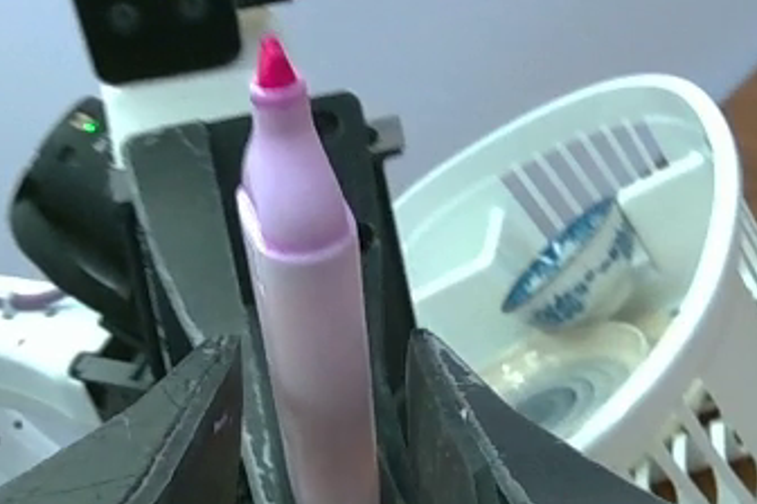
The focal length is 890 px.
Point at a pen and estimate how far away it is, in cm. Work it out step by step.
Position in the image: (316, 277)
Edge pixels: (260, 320), (364, 301)
Span in pixels = √((364 − 260)² + (320 − 301)²) = 106 px
Physical span ≈ 1.5 cm
Depth = focal length × physical span / span in pixels = 890 × 1.5 / 106 = 12.6 cm
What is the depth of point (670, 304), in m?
0.680
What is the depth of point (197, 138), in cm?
22.7
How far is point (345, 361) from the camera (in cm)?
13.2
